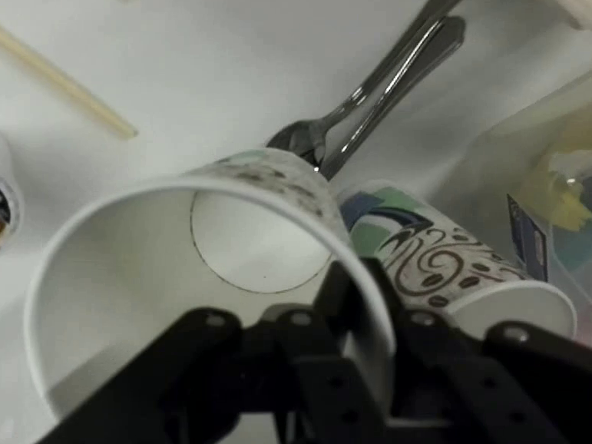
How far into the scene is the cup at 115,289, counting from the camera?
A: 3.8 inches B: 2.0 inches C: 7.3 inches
C

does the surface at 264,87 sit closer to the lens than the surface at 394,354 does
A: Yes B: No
B

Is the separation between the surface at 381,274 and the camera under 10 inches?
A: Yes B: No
A

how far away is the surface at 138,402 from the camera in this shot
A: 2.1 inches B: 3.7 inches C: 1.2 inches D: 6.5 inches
B

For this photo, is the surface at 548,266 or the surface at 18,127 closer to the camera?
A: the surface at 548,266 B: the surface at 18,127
B

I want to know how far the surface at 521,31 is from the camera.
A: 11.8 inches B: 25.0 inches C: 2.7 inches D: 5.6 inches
A

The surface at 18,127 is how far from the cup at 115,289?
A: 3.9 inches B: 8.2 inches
A

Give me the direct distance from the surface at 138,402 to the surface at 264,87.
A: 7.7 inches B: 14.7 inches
A

